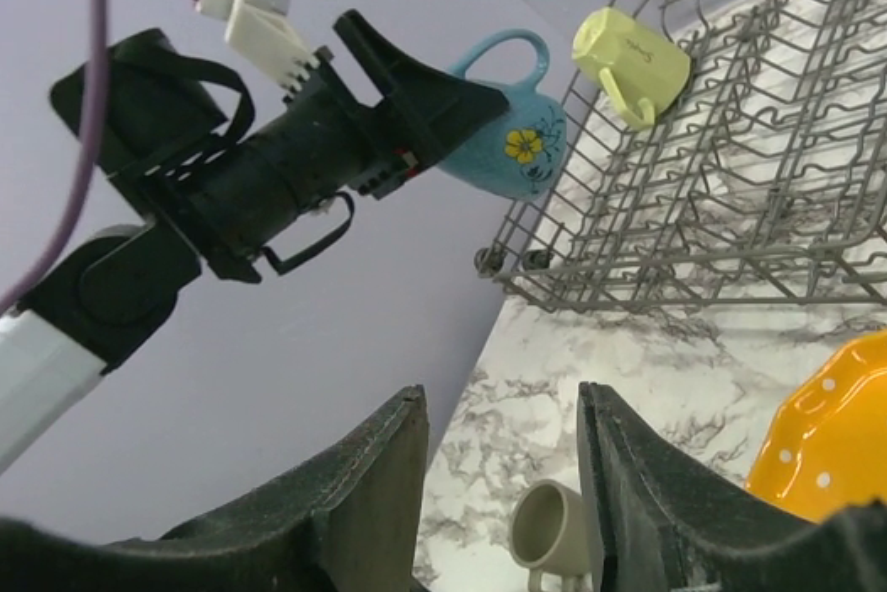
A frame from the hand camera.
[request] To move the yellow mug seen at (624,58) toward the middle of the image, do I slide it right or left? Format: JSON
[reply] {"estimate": "left"}
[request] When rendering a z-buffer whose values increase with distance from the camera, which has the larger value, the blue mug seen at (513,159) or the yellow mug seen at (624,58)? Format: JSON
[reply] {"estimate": "the yellow mug"}
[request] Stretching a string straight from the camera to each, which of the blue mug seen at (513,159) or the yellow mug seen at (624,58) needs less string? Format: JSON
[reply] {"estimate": "the blue mug"}
